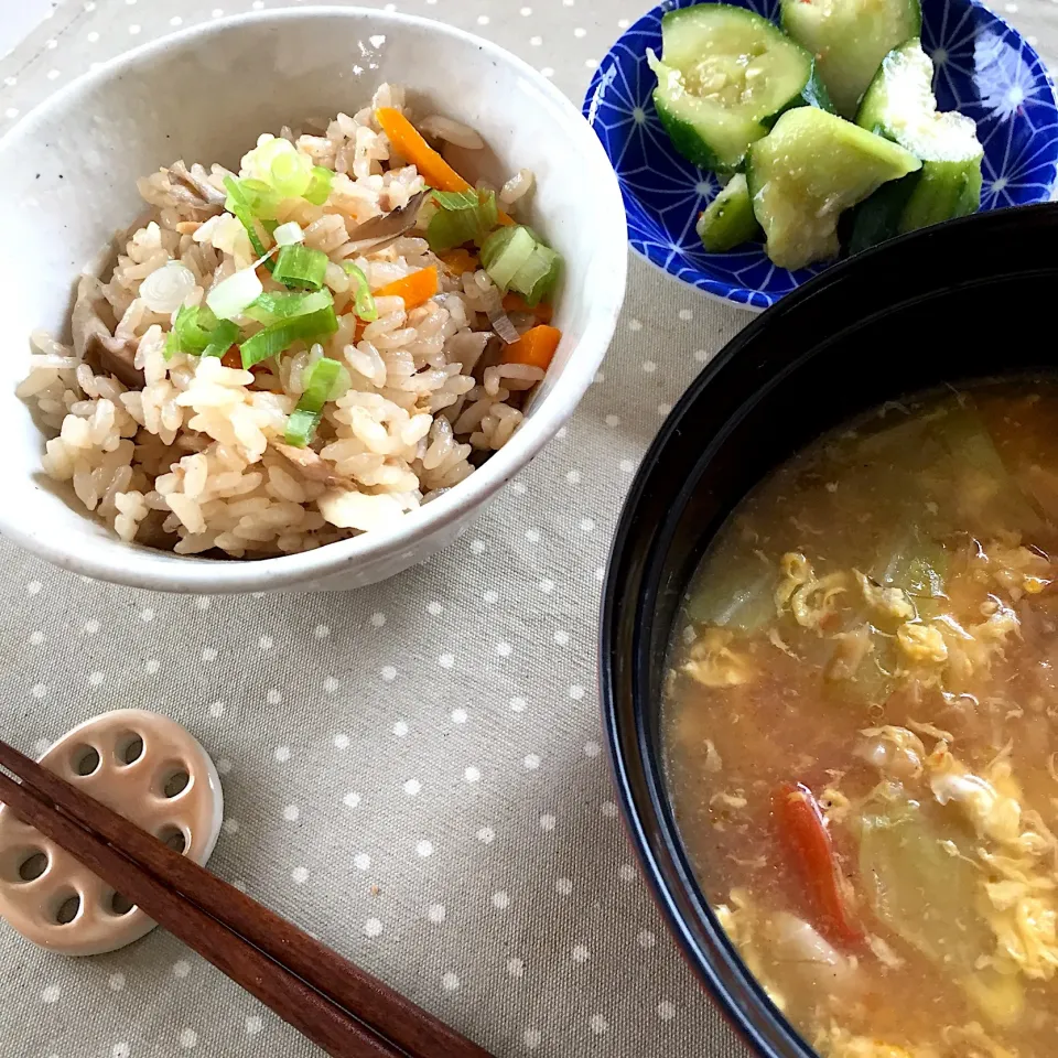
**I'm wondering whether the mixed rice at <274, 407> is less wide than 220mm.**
yep

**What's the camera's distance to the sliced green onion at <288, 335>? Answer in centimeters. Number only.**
27.4

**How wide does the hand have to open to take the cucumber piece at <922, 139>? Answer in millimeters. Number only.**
26

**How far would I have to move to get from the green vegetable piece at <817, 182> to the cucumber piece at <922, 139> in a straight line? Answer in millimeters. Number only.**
25

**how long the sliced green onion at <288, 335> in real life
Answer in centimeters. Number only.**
1.8

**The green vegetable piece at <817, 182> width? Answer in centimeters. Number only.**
2.1

